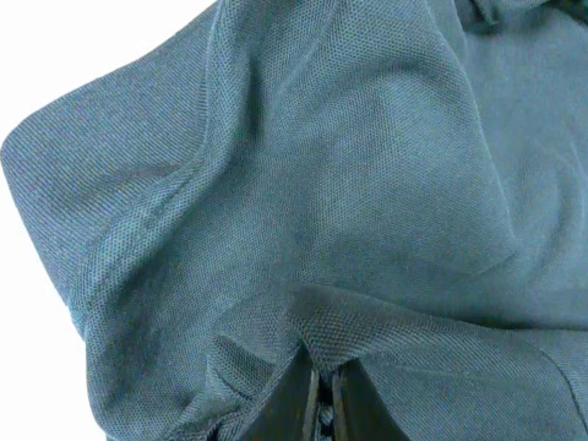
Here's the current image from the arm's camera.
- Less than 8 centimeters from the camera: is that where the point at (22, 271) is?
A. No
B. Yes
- A
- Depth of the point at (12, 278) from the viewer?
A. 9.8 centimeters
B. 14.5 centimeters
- B
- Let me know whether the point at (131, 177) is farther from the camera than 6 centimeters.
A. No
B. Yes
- B
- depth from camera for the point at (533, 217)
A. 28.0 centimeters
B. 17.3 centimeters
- B
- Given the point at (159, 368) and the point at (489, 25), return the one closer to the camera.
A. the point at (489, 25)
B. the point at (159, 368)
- B
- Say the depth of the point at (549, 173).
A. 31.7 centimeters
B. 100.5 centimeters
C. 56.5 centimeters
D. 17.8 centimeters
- D
